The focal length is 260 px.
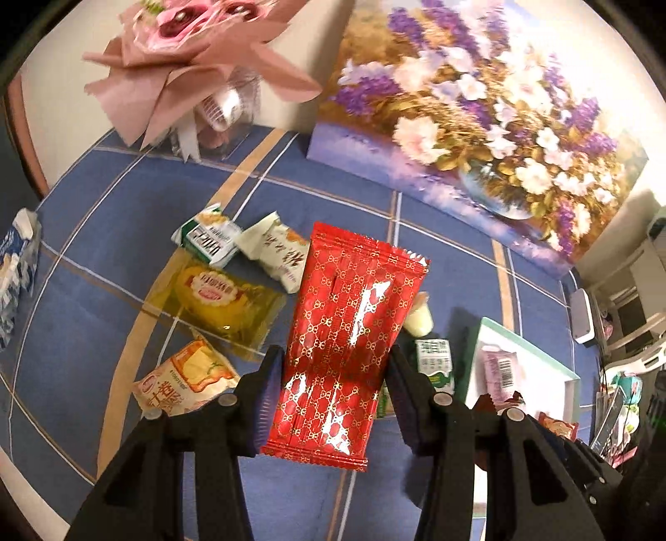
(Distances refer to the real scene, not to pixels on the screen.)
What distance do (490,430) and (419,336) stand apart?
0.643 ft

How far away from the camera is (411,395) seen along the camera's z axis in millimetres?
81

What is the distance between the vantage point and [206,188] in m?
0.30

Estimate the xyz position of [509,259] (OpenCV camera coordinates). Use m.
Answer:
(0.321, -0.048, 0.380)

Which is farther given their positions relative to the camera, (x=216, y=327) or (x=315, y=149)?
(x=315, y=149)

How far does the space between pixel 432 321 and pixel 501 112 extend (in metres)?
0.31

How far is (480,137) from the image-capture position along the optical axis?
276mm

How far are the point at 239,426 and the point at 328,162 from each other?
380 mm

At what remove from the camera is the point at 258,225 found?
26.3cm

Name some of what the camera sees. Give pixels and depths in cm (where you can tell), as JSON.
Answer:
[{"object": "blue-clothed desk", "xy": [104, 233]}, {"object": "red gold-patterned packet", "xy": [346, 341], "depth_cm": 11.2}]

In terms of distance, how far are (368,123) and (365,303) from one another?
30.8 centimetres

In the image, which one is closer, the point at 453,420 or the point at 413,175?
the point at 453,420

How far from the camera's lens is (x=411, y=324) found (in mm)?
247

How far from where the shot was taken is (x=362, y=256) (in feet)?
0.39

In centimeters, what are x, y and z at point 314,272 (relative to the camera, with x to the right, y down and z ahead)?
(-0.8, -0.6, 11.6)

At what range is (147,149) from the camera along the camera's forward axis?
1.028 feet

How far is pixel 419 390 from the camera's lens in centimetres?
8.3
